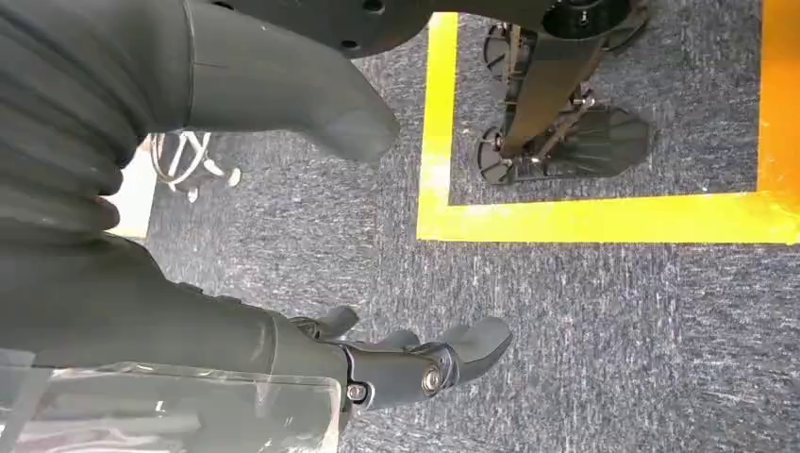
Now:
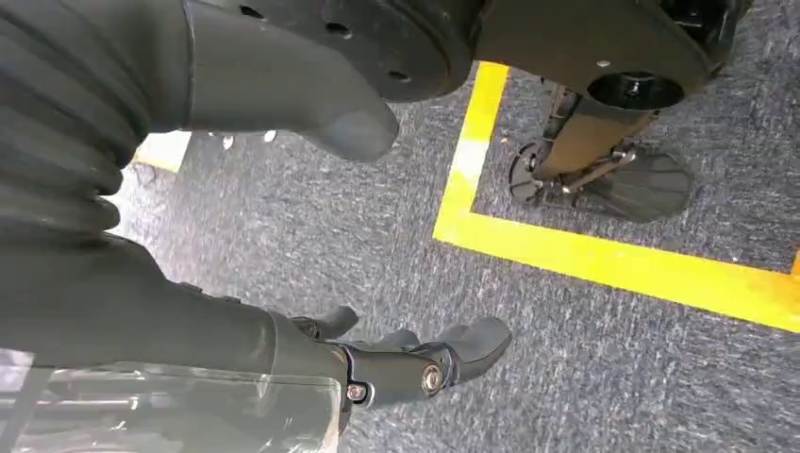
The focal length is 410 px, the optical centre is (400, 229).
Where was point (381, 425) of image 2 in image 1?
[405, 439]
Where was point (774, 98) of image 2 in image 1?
[700, 39]
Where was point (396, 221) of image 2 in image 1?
[378, 232]
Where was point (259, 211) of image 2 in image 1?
[238, 256]
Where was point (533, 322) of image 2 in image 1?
[533, 296]
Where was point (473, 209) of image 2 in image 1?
[450, 202]
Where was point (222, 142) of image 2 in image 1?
[187, 197]
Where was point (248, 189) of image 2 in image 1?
[222, 236]
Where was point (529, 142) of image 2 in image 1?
[490, 126]
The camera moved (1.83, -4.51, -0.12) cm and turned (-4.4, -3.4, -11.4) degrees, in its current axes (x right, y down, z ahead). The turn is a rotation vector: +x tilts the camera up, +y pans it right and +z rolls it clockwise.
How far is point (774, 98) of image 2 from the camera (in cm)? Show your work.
In image 1: (700, 39)
Lens distortion: small
Corrected for the turn = (700, 39) rotated by (4.4, 3.4, 11.4) degrees = (789, 61)
Shift in y = 61 - 98 = -37 px
Pixels from centre = 61 - 229 = -168 px
Depth = (focal length · move down - pixels from centre · move ahead) / shift = (410 · (-4.51) - (-168) · (-0.12)) / (-37) = (-1849.1 - 20.16) / (-37) = -1869.26 / (-37) = 50.5 cm
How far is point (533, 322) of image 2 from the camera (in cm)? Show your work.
In image 1: (533, 296)
Lens distortion: small
Corrected for the turn = (533, 296) rotated by (4.4, 3.4, 11.4) degrees = (545, 293)
Shift in y = 293 - 322 = -29 px
Pixels from centre = 293 - 229 = 64 px
Depth = (focal length · move down - pixels from centre · move ahead) / shift = (410 · (-4.51) - 64 · (-0.12)) / (-29) = (-1849.1 - (-7.68)) / (-29) = -1841.42 / (-29) = 63.5 cm
